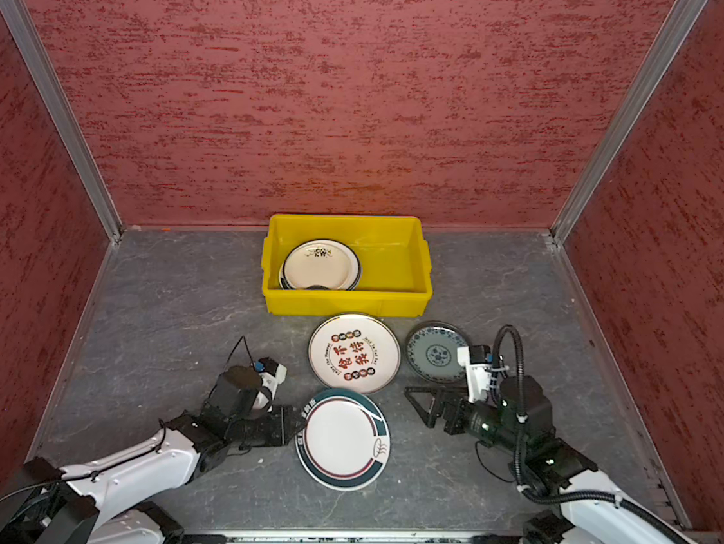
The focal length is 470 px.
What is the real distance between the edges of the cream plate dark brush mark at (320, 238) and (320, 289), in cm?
13.5
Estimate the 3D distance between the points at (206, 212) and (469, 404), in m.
0.826
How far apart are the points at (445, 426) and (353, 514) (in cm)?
23.1
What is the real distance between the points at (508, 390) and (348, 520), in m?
0.360
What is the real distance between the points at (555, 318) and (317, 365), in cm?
56.5
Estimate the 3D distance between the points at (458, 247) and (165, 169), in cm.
76.8
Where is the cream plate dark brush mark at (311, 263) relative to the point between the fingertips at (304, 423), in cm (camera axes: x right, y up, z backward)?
0.9, 29.8, -25.5
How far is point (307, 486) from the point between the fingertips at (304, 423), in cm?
10.9
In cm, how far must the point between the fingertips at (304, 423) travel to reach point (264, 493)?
13.7
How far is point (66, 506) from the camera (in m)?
0.432
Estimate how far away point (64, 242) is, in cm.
104.4
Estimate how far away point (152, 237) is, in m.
1.230
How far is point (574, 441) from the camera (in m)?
0.893
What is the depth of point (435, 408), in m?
0.732
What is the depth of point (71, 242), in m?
1.076
